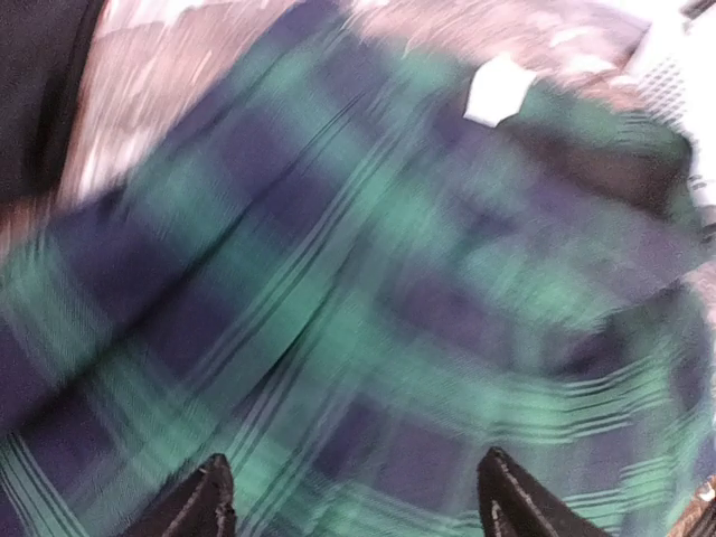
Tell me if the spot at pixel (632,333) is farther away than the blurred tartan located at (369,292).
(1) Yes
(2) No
1
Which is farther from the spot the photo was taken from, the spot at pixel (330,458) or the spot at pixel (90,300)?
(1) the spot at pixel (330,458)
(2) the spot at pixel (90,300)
1
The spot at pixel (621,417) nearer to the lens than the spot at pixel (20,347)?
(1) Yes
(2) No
2
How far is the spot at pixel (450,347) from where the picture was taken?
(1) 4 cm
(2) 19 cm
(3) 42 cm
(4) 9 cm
2
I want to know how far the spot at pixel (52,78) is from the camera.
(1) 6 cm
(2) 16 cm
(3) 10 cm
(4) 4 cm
2
